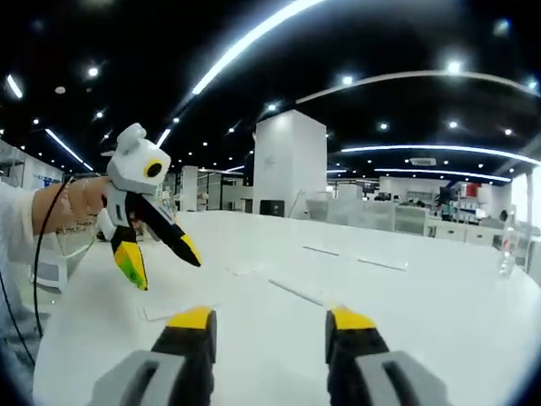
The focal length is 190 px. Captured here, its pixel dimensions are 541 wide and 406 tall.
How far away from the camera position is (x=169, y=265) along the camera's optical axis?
32.2cm

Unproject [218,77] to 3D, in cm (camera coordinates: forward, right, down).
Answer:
(241.3, -78.7, -195.3)

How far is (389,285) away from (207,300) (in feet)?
0.951

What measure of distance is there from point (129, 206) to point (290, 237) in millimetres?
556

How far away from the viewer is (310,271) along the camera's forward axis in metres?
0.342

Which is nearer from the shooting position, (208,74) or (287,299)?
(287,299)

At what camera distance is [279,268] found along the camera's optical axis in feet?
1.169

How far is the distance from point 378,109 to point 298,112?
1579 millimetres

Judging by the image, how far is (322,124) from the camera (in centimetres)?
347.1

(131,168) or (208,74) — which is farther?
(208,74)

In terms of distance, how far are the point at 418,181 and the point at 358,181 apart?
2244mm

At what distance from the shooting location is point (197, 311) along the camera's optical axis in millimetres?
89

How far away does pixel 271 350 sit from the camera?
0.133m

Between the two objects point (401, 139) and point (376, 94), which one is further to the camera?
point (401, 139)

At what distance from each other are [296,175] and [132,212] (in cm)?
292.9

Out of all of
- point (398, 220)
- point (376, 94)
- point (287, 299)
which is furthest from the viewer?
point (376, 94)

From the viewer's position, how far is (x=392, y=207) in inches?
38.93

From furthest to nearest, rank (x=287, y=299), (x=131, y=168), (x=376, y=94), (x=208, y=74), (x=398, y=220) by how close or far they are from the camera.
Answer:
(x=376, y=94)
(x=208, y=74)
(x=398, y=220)
(x=287, y=299)
(x=131, y=168)

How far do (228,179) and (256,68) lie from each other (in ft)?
10.933

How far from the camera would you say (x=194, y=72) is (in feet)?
7.180

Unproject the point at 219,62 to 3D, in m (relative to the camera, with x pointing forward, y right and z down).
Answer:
(1.795, -0.606, -1.725)

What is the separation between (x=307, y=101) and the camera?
3004 millimetres

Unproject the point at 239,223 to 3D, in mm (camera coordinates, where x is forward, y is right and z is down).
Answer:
(995, -165, 109)
